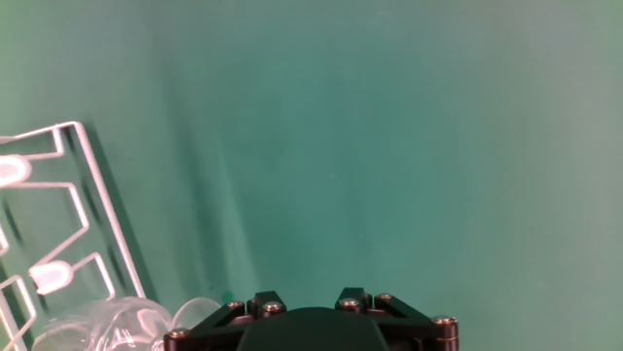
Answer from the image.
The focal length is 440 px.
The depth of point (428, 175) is 52 centimeters.
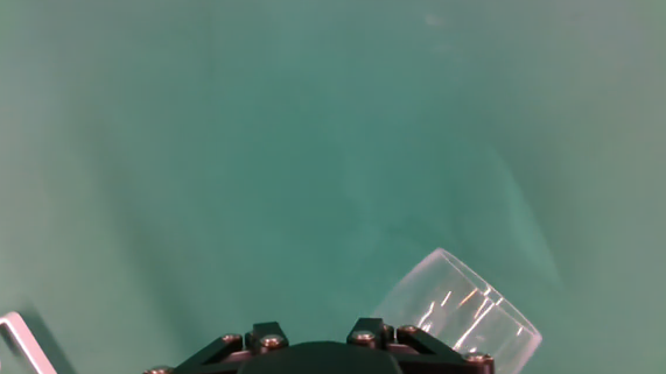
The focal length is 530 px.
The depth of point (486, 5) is 35 centimeters.
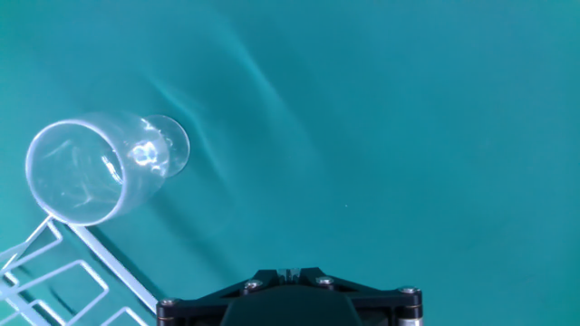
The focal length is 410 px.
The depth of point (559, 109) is 37 centimeters.
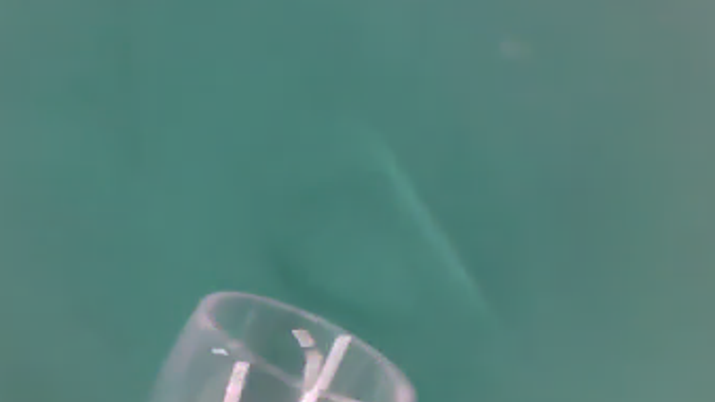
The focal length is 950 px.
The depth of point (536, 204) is 38 centimeters.
